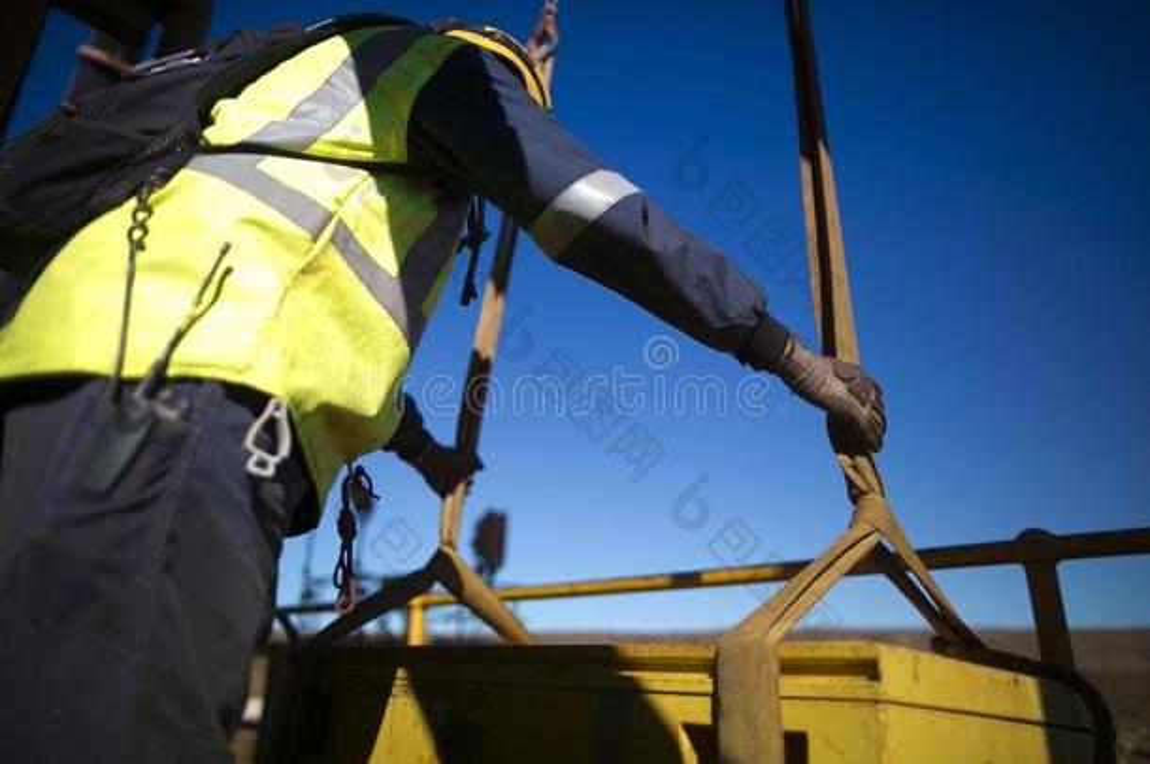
closer: the chain or the black glove seen at (837, 397):
chain
the reflective silver stripe on vest seen at (347, 244) range from camera (millimetres):
1004
the jacket sleeve seen at (585, 208) camera depth (millimetres):
1062
